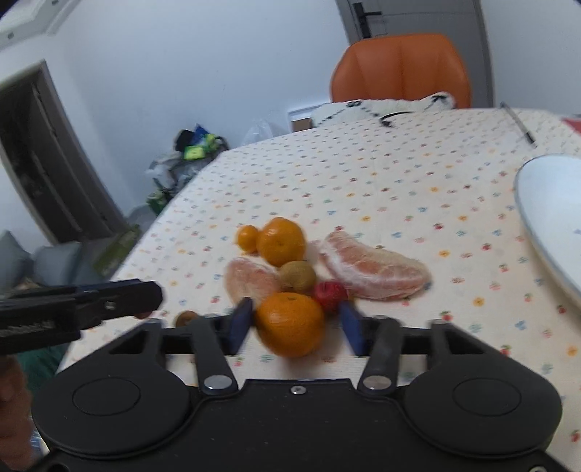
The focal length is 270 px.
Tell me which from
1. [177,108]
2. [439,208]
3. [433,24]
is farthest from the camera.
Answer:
[177,108]

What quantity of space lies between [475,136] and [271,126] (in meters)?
1.46

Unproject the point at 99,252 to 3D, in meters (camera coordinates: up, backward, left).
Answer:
(-0.130, -2.261, 2.061)

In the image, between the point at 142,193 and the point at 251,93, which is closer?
the point at 251,93

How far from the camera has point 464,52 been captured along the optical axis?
1.11 m

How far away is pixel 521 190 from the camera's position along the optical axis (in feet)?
0.51

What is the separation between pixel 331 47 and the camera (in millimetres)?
1319

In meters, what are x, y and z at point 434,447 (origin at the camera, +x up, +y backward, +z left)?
(-0.039, -0.034, -0.025)

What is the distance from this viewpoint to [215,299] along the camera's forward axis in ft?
0.73

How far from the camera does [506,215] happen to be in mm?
190

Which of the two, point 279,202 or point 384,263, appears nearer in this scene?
point 384,263

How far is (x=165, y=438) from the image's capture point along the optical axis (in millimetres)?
36

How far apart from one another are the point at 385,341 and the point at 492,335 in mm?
105

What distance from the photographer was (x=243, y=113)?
170.0 centimetres

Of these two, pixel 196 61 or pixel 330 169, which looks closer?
pixel 330 169

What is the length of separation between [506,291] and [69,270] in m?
1.60

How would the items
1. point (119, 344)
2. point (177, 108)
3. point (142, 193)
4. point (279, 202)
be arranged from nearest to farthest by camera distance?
point (119, 344), point (279, 202), point (177, 108), point (142, 193)

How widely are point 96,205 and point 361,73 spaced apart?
9.113ft

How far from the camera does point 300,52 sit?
1.37 meters

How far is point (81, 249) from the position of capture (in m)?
1.18

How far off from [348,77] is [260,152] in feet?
1.82

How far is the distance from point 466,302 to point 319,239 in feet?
0.45

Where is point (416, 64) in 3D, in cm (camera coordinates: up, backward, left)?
(56.5, -68.0, -38.1)
